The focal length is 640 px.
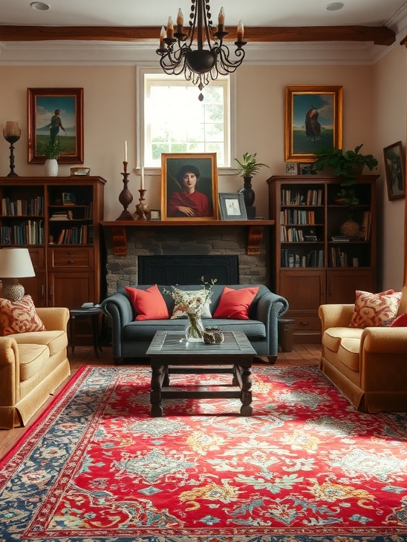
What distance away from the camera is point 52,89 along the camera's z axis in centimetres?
825

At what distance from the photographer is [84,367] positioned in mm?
6632

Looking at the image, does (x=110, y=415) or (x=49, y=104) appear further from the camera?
(x=49, y=104)

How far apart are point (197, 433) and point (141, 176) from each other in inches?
177

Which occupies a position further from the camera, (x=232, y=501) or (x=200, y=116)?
(x=200, y=116)

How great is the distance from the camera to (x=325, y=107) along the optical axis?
8.42 m

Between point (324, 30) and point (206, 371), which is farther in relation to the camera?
point (324, 30)

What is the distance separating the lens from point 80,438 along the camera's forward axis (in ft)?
13.5

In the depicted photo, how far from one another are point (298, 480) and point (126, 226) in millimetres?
5076

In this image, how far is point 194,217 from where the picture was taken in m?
8.02

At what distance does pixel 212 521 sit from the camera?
2798 millimetres

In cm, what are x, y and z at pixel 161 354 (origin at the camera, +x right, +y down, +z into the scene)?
(-31, 61, 467)

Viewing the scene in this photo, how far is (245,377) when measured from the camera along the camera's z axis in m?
4.74

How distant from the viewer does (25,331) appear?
19.2ft

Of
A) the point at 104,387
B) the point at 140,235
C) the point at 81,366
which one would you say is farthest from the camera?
the point at 140,235

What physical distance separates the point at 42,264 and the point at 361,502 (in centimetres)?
572

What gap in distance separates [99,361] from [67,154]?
287cm

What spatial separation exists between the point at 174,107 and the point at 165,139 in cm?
42

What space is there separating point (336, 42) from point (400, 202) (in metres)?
2.32

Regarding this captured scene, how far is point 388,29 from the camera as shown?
7.56 meters

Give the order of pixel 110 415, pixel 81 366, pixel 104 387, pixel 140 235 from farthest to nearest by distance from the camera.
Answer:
pixel 140 235 → pixel 81 366 → pixel 104 387 → pixel 110 415

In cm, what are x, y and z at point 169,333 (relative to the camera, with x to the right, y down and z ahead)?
(-31, 56, 578)

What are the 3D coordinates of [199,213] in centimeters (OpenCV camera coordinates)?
(-5, -71, 805)
